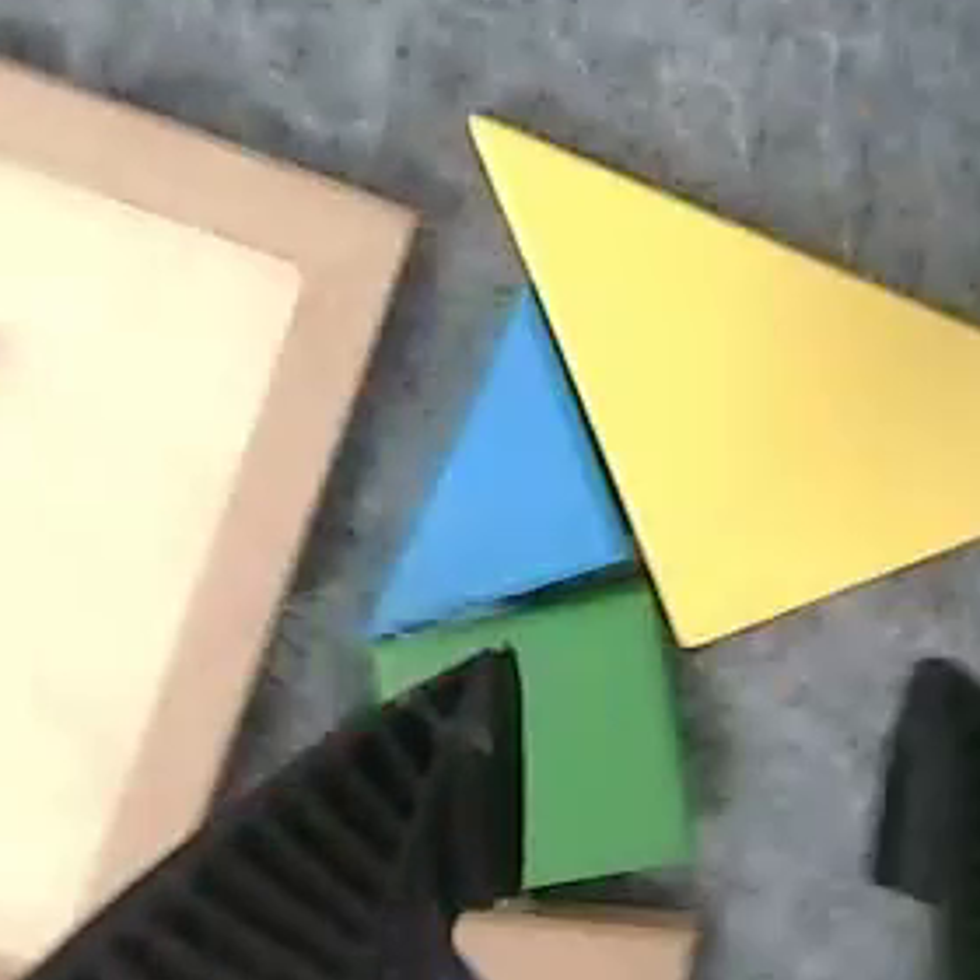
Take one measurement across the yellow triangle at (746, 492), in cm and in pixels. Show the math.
True size ≈ 4.7 cm
Edges: (683, 638), (842, 275)
Apparent size = √((842 - 683)² + (638 - 275)²) = 396 px
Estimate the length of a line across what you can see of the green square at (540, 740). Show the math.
True size ≈ 3.5 cm
Edges: (510, 613), (574, 878)
Apparent size = √((574 - 510)² + (878 - 613)²) = 273 px
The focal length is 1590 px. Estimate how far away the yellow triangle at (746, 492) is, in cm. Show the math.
Depth = focal length · true size / apparent size = 1590 · 4.7 / 396 = 18.9 cm
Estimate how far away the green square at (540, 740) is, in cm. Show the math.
Depth = focal length · true size / apparent size = 1590 · 3.5 / 273 = 20.4 cm
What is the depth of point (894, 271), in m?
0.188
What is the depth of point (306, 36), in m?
0.181
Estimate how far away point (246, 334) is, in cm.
18.2
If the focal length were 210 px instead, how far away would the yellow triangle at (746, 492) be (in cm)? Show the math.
Depth = focal length · true size / apparent size = 210 · 4.7 / 396 = 2.5 cm
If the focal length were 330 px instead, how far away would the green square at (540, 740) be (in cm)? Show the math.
Depth = focal length · true size / apparent size = 330 · 3.5 / 273 = 4.2 cm
